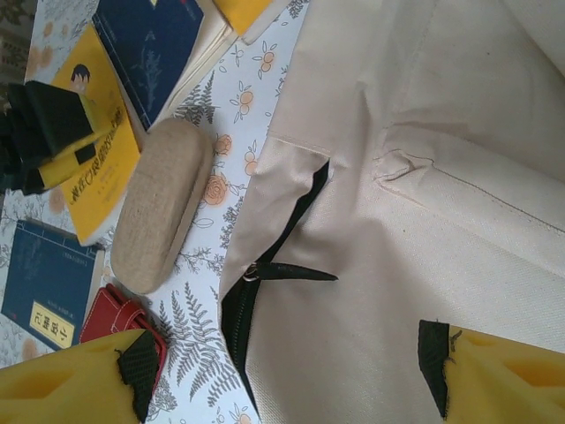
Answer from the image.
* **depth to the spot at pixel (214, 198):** 30.1 centimeters
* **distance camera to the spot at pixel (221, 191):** 29.7 centimeters
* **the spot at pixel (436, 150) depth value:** 18.7 centimeters
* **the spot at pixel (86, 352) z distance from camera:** 7.6 centimeters
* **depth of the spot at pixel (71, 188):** 38.8 centimeters
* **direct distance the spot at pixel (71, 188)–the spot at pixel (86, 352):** 37.4 centimeters
